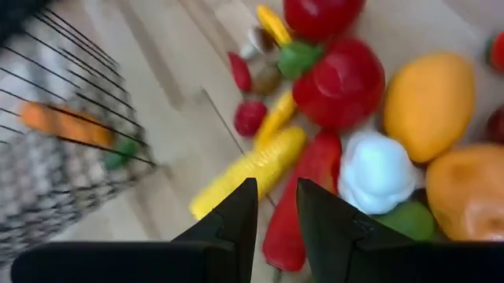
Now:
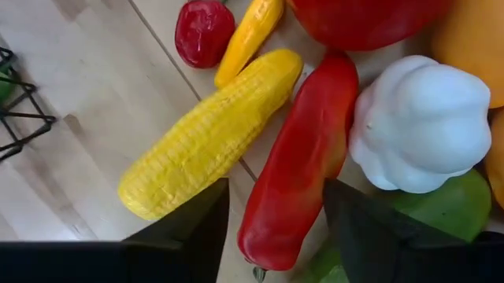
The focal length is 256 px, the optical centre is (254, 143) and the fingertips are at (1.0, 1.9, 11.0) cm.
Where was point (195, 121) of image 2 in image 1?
[241, 168]
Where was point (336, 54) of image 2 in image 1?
[326, 131]
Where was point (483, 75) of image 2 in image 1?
[406, 142]
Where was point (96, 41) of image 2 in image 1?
[188, 121]
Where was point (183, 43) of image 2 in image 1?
[237, 123]
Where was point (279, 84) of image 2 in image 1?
[291, 147]
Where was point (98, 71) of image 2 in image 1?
[186, 138]
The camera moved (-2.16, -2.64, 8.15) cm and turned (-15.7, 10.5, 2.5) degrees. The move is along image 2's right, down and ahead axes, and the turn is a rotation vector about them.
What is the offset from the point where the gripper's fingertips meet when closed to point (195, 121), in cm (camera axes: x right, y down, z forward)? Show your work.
In image 1: (241, 168)
Lens distortion: small
With the camera's turn undone = (241, 168) rotated by (15.7, -10.5, -2.5) degrees = (192, 98)
Parallax in y = 98 - 121 = -23 px
Pixels from centre = 98 - 143 = -45 px
Depth = (focal length * move down - pixels from centre * move ahead) / parallax = (256 * (-2.64) - (-45) * 8.15) / (-23) = (-675.84 - (-366.75)) / (-23) = -309.09 / (-23) = 13.4 cm
Right of the camera = (x - centre x) * depth / focal length = (195 - 254) * 13.4 / 256 = -3.1 cm
Down from the camera = (y - centre y) * depth / focal length = (121 - 143) * 13.4 / 256 = -1.2 cm
Offset = (right, down, depth) - fingertips = (-3.1, -1.2, 13.4) - (1.0, 1.9, 11.0) = (-4.1, -3.1, 2.4) cm
Between the fingers? no
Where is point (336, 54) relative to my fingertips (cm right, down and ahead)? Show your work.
In image 1: (326, 131)
Lens distortion: small
With the camera's turn undone = (326, 131) rotated by (15.7, -10.5, -2.5) degrees = (277, 57)
Parallax in x = 277 - 336 = -59 px
Pixels from centre = 277 - 254 = 23 px
Depth = (focal length * move right - pixels from centre * move ahead) / parallax = (256 * (-2.16) - 23 * 8.15) / (-59) = (-552.96 - 187.45) / (-59) = -740.41 / (-59) = 12.5 cm
Right of the camera = (x - centre x) * depth / focal length = (336 - 254) * 12.5 / 256 = 4.0 cm
Down from the camera = (y - centre y) * depth / focal length = (54 - 143) * 12.5 / 256 = -4.3 cm
Offset = (right, down, depth) - fingertips = (4.0, -4.3, 12.5) - (1.0, 1.9, 11.0) = (3.0, -6.2, 1.5) cm
Between the fingers? no
